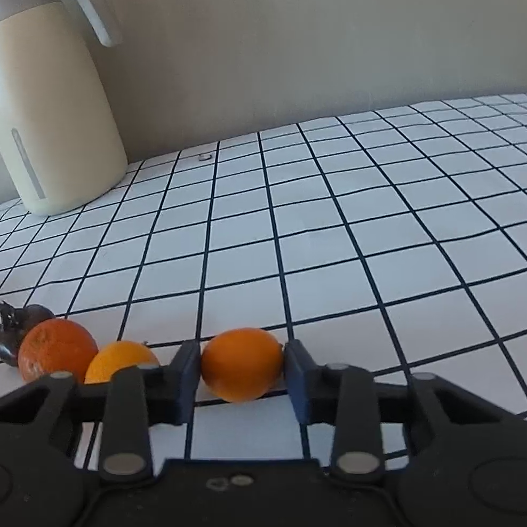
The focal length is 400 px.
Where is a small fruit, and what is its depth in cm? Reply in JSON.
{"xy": [120, 354], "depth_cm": 15.8}
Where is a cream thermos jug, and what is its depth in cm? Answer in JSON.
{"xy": [46, 104], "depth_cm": 33.1}
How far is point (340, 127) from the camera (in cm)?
40.7
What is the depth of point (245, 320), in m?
0.205
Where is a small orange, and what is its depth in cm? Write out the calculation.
Location: (241, 361)
Opposite edges: (237, 329), (246, 401)
Size in the image = √((246 - 237)² + (401 - 329)²) = 73 px
Real size ≈ 2.6 cm
Depth = focal length · real size / size in the image = 400 · 2.6 / 73 = 14.2 cm
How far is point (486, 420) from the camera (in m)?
0.066
